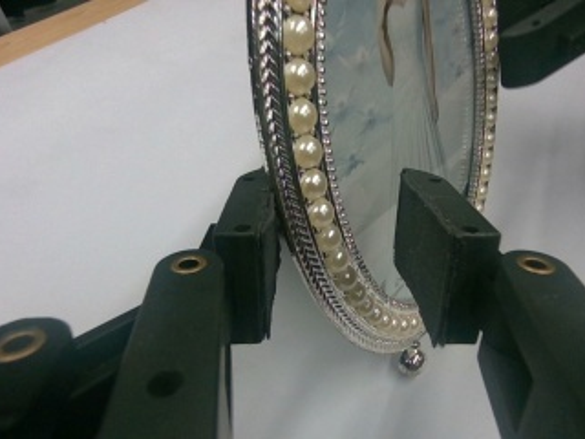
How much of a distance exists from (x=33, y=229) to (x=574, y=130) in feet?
1.15

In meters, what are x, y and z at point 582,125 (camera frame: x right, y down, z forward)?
(0.214, -0.069, 0.279)

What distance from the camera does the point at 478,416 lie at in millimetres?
146

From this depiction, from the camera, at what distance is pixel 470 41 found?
153 mm

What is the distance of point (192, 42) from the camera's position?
37.5 centimetres

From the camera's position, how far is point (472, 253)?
0.08 m

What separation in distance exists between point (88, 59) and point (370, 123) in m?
0.33

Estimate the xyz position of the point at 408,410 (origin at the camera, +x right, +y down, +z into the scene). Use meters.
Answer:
(0.044, 0.072, 0.147)

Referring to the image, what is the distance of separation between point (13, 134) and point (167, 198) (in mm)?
130

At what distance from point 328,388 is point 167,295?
107 millimetres

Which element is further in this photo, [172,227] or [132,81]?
[132,81]

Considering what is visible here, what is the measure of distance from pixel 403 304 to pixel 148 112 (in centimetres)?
24.1

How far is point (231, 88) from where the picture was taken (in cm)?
31.5

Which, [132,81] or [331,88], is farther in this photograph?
[132,81]

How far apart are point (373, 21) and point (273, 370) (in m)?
0.13

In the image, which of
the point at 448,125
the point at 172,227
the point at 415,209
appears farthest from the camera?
the point at 172,227

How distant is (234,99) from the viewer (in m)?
0.30

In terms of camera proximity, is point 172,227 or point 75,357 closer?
point 75,357

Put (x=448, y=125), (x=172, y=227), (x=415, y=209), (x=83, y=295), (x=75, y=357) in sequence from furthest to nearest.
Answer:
1. (x=172, y=227)
2. (x=83, y=295)
3. (x=448, y=125)
4. (x=415, y=209)
5. (x=75, y=357)

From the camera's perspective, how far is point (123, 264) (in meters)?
0.20

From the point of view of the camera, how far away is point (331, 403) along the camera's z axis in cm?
15.0

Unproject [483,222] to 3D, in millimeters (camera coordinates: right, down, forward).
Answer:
(39, 1, 80)

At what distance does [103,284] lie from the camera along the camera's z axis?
18.7cm
